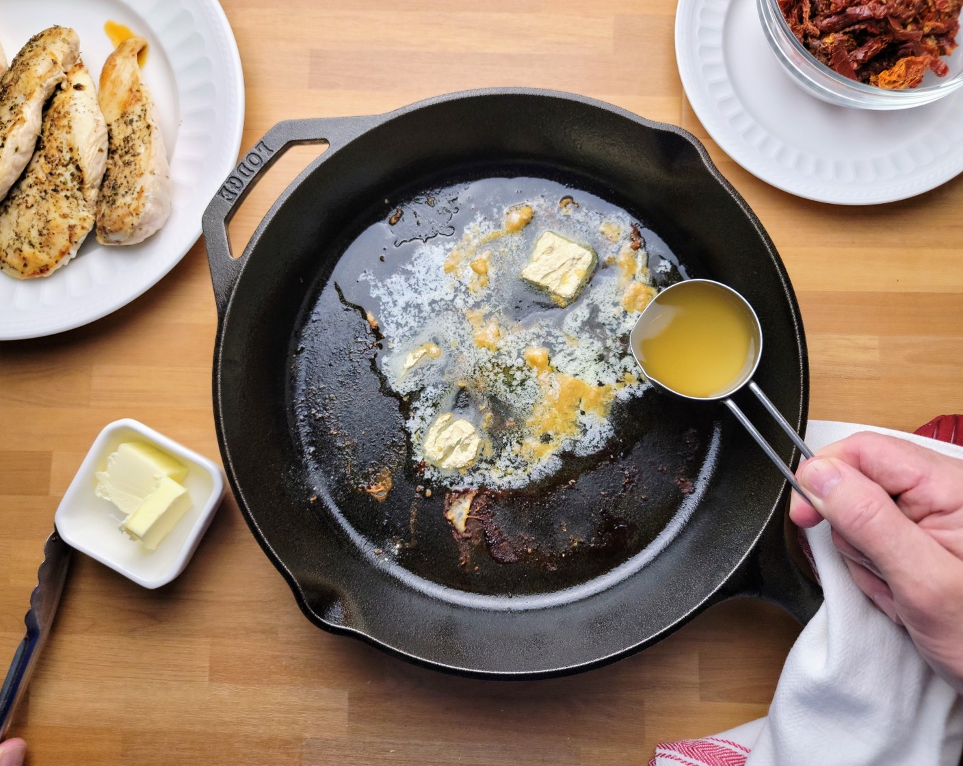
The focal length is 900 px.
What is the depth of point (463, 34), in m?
0.494
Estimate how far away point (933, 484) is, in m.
0.388
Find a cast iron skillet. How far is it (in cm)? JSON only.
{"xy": [622, 527], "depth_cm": 48.6}
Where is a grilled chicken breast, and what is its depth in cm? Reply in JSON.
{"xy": [130, 154], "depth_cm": 48.2}
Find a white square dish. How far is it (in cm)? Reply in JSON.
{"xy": [106, 518], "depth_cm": 47.4}
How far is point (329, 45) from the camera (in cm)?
49.7
